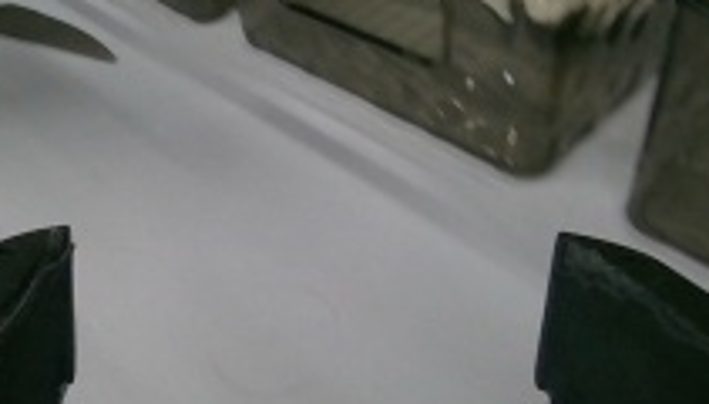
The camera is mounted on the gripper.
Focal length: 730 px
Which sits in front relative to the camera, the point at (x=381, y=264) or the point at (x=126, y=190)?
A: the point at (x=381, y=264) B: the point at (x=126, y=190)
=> A
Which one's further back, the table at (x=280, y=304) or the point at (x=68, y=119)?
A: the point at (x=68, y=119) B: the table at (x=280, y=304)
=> A
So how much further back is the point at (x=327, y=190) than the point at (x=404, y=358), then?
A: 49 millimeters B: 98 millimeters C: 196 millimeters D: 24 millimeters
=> A
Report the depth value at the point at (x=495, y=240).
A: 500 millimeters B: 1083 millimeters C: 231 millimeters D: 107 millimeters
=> C
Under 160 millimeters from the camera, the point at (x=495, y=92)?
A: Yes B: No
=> B
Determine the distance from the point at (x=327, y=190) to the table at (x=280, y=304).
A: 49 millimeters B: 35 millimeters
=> A
